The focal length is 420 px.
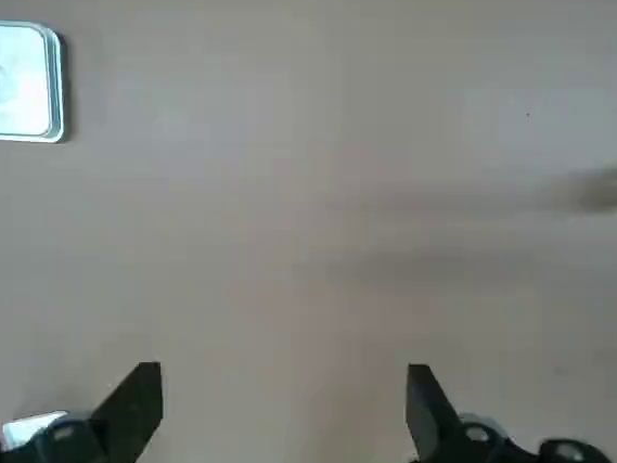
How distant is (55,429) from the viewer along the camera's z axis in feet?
0.321

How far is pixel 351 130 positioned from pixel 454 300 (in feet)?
0.979

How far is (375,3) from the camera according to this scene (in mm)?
561

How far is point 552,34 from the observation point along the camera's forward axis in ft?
1.873

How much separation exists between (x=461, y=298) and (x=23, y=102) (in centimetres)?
67.8

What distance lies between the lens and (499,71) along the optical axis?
1.899ft

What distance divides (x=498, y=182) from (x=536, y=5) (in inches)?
9.47

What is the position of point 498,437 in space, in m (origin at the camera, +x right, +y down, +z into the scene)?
(0.044, 0.048, 0.096)

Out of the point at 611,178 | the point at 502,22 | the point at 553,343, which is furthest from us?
the point at 553,343

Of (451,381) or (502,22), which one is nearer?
(502,22)

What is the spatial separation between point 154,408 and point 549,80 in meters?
0.645

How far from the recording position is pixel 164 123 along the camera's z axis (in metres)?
0.585

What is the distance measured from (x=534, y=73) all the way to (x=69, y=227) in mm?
695

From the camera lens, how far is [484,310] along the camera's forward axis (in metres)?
0.640

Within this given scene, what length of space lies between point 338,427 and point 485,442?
2.096 ft

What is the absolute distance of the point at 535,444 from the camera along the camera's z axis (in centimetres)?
68.0

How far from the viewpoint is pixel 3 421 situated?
665 millimetres

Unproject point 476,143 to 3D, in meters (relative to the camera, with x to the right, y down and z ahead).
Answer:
(0.239, -0.125, 0.596)

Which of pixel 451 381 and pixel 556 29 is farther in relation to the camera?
pixel 451 381

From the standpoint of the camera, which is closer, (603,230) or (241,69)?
(241,69)

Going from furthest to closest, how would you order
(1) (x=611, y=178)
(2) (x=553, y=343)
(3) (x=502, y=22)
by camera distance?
(2) (x=553, y=343) > (1) (x=611, y=178) > (3) (x=502, y=22)

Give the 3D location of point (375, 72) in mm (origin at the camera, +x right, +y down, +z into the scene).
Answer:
(92, -219, 577)

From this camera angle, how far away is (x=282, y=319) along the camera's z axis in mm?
638
